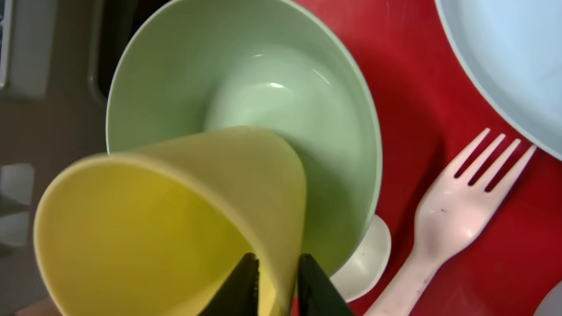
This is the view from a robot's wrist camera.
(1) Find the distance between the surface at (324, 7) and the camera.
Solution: 13.5 cm
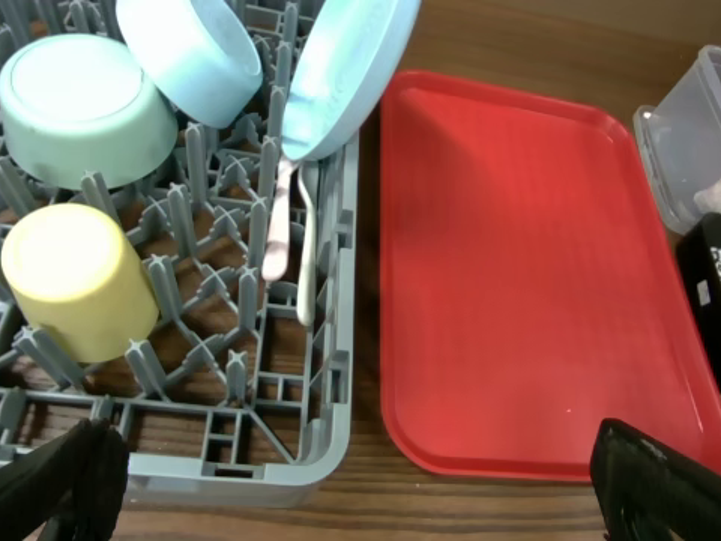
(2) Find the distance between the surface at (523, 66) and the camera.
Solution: 60.0 cm
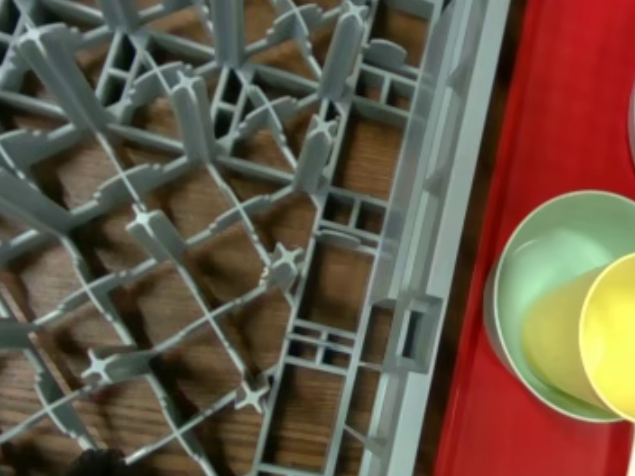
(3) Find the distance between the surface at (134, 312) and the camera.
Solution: 30.2 cm
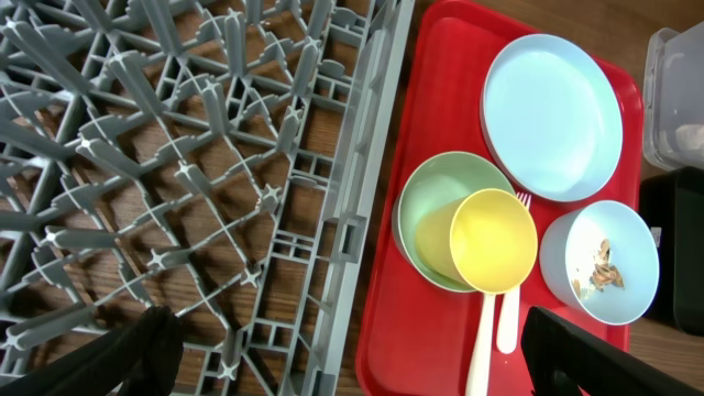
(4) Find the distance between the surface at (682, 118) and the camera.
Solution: 42.5 cm
